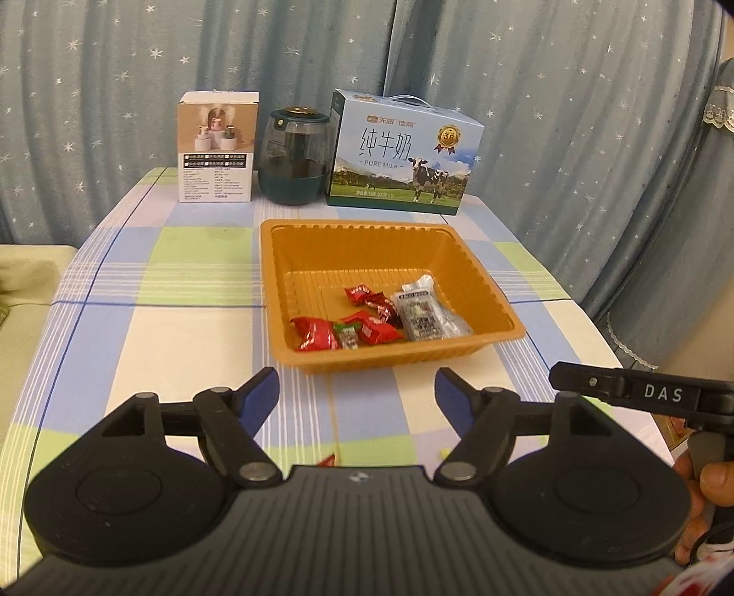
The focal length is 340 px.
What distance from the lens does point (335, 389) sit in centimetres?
32.9

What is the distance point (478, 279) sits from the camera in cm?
41.9

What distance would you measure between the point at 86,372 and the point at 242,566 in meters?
0.352

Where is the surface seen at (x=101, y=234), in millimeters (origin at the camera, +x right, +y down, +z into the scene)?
(-409, -90, 427)

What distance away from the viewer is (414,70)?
0.675 metres

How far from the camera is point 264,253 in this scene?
1.186 ft

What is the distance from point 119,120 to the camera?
23.08 inches

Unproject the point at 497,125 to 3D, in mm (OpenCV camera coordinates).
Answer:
(362, -427, 761)

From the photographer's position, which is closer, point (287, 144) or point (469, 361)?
point (469, 361)

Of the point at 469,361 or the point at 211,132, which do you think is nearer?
the point at 469,361

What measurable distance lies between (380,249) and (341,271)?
6.0 cm

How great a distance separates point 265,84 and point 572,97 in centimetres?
86.0

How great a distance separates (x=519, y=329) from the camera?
0.353 metres

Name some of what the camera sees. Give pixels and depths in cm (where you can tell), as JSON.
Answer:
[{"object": "silver-white snack packet", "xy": [425, 310], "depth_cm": 38.9}, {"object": "red wrapper", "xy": [328, 460]}, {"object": "white product box", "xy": [216, 147], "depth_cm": 49.6}, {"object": "blue milk carton", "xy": [404, 154], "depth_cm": 58.2}, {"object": "dark green jar", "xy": [294, 156], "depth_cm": 52.2}, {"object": "orange plastic tray", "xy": [321, 239], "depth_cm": 43.2}]

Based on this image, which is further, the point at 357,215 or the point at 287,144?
the point at 357,215

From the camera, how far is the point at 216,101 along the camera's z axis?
1.479ft

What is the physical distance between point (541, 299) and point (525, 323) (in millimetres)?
87

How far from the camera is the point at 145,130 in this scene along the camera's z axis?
625mm
